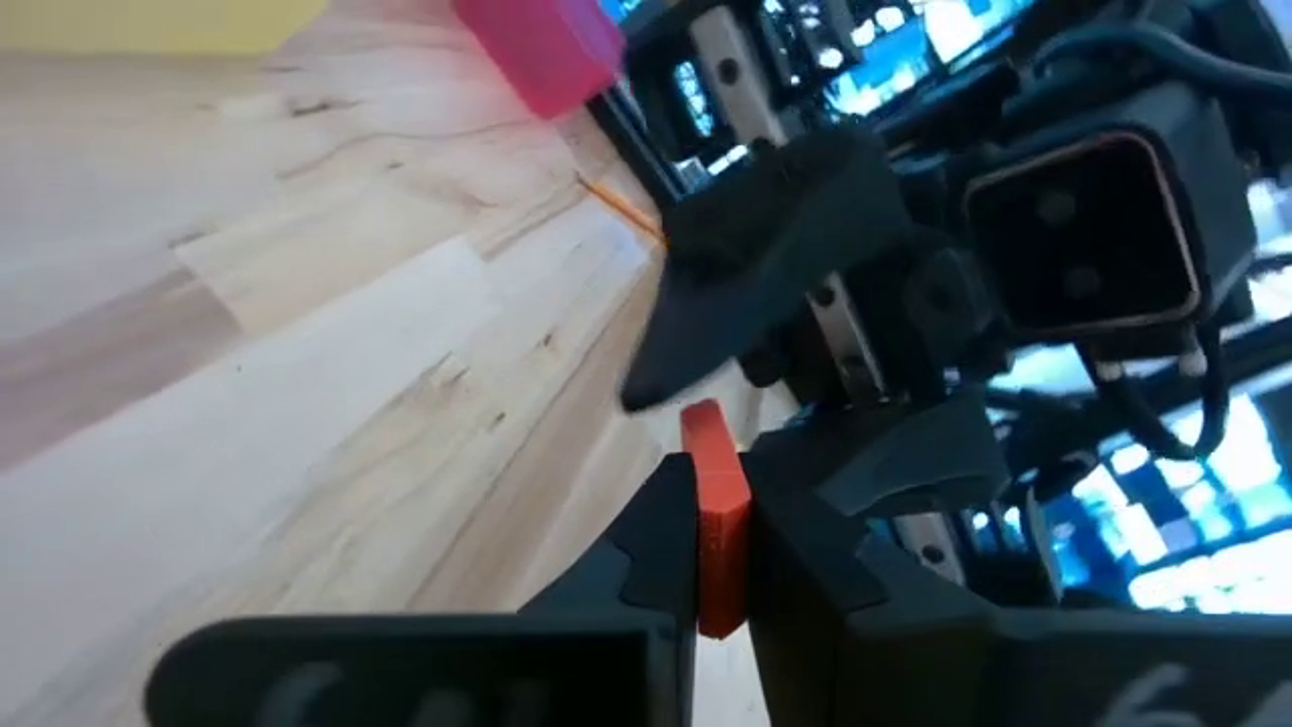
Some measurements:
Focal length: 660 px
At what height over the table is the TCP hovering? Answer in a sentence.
The tool tip's height over the table is 14.2 cm.
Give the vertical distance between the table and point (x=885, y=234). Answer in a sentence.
Point (x=885, y=234) is 18.4 cm above the table.
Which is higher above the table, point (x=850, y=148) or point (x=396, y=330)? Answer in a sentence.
Of point (x=850, y=148) and point (x=396, y=330), point (x=850, y=148) is higher.
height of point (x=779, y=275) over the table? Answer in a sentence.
Point (x=779, y=275) is 16.4 cm above the table.
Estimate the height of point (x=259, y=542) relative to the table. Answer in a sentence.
Relative to the table, the height of point (x=259, y=542) is 0.0 cm.
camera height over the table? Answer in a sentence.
The lens's height over the table is 18.9 cm.
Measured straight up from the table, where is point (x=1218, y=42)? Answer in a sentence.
Relative to the table, the height of point (x=1218, y=42) is 27.7 cm.
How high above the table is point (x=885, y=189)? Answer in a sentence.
Measured up from the table, point (x=885, y=189) is at 18.8 cm.
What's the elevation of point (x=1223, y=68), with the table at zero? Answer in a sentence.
Measured up from the table, point (x=1223, y=68) is at 27.2 cm.
